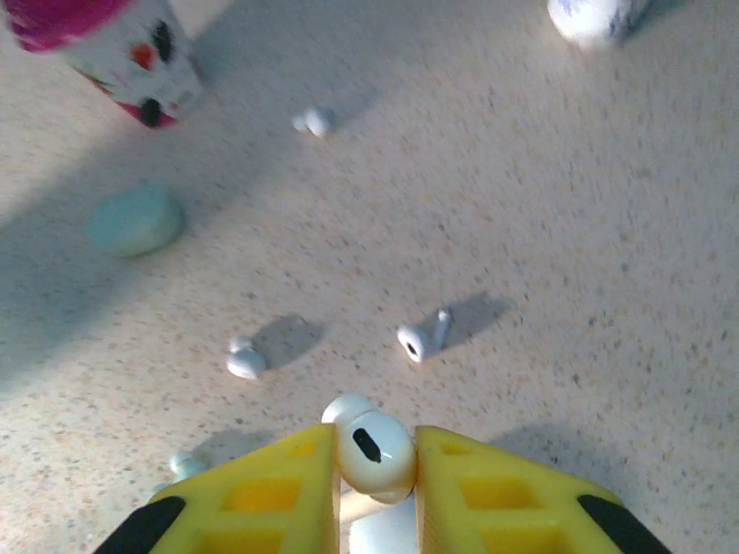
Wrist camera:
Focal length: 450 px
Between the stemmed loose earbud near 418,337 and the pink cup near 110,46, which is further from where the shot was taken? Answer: The pink cup is further away.
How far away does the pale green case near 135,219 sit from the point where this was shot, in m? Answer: Maybe 0.289 m.
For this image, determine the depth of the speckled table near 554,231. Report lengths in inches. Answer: That's 10.1 in.
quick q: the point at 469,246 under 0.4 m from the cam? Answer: yes
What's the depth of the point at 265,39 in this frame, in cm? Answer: Its depth is about 36.3 cm.
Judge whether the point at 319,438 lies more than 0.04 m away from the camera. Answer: yes
